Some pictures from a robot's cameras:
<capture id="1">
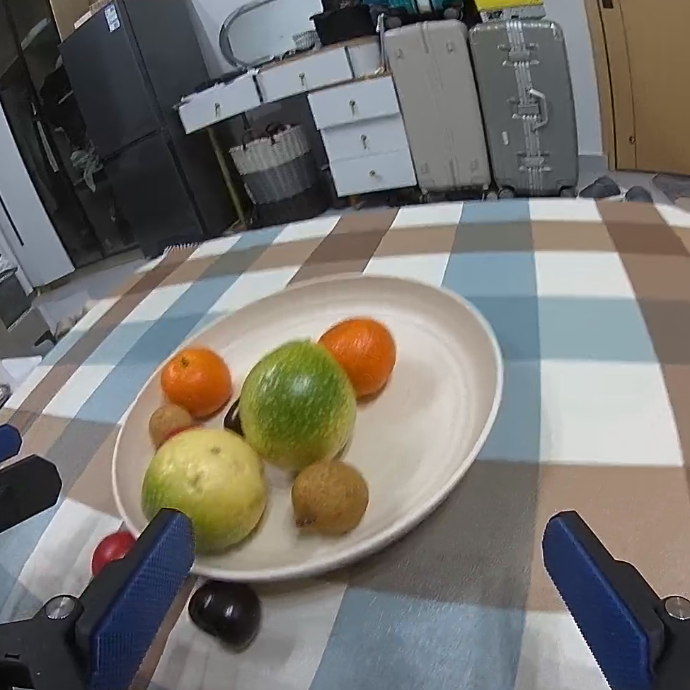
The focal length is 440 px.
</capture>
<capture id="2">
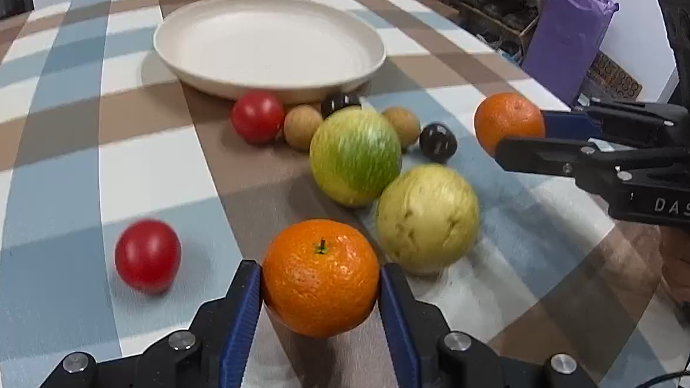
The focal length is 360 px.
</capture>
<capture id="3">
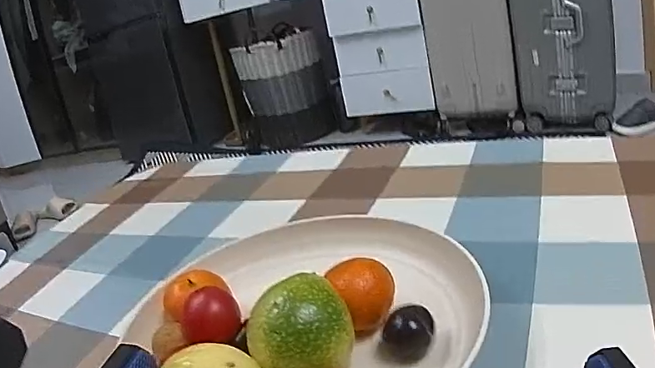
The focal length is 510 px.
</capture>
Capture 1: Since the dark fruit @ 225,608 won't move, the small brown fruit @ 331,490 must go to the left in the image to meet it.
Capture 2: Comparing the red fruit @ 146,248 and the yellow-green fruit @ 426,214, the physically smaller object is the red fruit.
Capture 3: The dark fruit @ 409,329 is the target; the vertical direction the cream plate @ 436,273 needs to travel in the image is down.
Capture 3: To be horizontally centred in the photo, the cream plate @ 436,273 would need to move left.
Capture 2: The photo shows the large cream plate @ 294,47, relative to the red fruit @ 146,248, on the right.
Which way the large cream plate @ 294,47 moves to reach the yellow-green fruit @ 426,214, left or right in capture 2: right.
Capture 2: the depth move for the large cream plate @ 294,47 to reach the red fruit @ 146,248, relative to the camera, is closer
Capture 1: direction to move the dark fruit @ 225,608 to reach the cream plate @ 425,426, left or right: right
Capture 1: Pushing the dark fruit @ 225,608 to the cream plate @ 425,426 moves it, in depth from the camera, farther
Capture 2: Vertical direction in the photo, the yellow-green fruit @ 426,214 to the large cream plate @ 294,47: up.
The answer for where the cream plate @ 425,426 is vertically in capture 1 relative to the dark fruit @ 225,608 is up.
